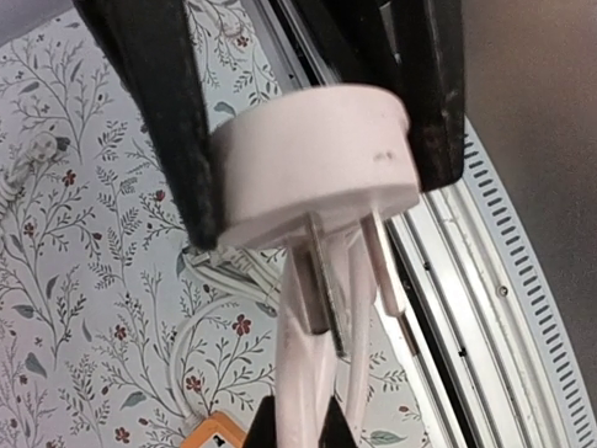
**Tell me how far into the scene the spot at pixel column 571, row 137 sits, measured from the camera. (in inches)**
16.2 in

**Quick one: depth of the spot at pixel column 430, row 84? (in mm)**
61 mm

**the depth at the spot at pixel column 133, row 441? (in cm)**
35.4 cm

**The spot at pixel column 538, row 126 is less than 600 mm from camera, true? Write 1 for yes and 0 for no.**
1

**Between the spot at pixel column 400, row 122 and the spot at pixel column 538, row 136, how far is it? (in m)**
0.444 m

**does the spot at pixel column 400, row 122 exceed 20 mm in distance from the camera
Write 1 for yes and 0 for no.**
1

